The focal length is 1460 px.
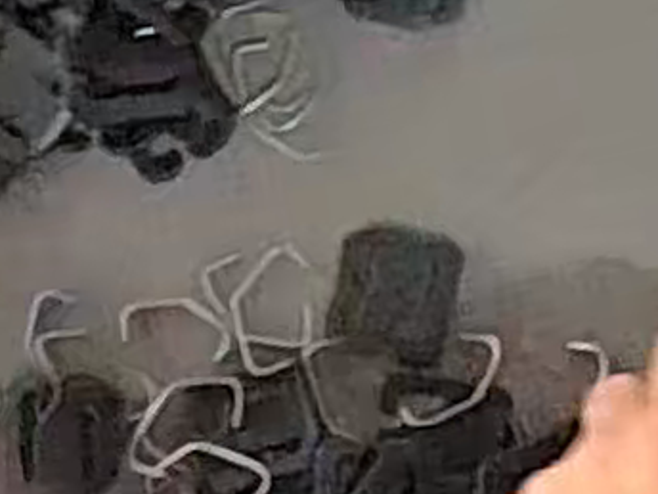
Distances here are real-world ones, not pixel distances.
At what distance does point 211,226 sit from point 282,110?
4.1 centimetres

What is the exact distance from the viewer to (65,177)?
1.438ft

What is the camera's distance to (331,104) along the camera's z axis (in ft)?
1.456

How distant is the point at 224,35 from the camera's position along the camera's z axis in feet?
1.444

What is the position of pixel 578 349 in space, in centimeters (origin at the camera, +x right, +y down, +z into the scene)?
(7.2, 3.0, 43.1)

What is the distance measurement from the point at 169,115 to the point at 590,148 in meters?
0.125

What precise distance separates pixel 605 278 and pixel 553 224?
0.022 metres

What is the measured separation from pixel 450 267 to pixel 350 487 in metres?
0.071

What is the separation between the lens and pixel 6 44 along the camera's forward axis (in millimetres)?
440

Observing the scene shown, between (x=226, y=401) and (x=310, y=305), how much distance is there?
38 millimetres

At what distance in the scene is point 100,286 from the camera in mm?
437

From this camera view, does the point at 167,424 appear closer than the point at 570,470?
No

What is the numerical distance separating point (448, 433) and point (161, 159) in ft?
0.388

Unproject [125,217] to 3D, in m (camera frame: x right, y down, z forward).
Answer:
(-0.062, -0.009, 0.439)

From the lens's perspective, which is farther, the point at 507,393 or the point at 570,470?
the point at 507,393

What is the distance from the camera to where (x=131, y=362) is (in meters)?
0.433

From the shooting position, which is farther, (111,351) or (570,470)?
(111,351)

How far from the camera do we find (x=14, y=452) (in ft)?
1.413

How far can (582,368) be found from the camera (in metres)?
0.430

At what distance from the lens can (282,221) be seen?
0.439 m

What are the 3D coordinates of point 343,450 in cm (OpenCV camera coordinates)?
(0.4, 5.9, 42.4)
